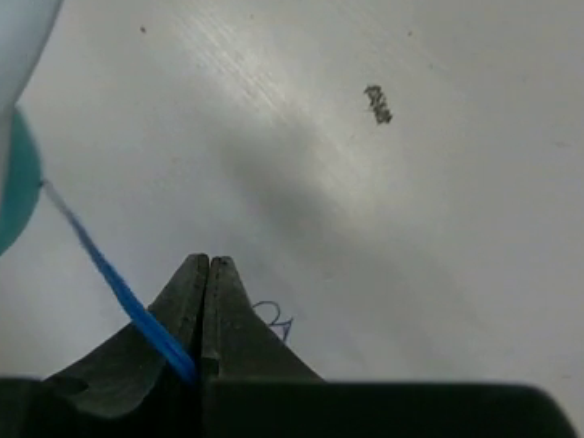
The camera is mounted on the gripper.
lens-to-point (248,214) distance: 44.7 cm
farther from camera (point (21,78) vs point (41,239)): Point (41,239)
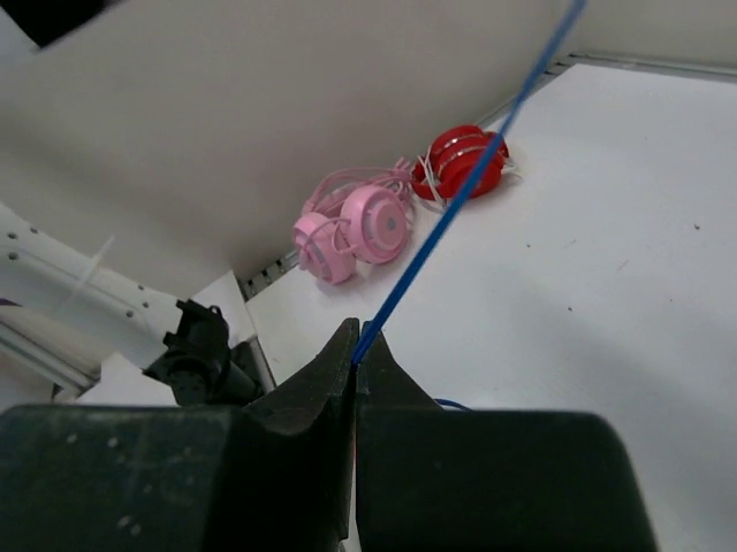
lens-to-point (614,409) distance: 37.1 cm
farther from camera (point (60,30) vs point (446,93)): Point (446,93)
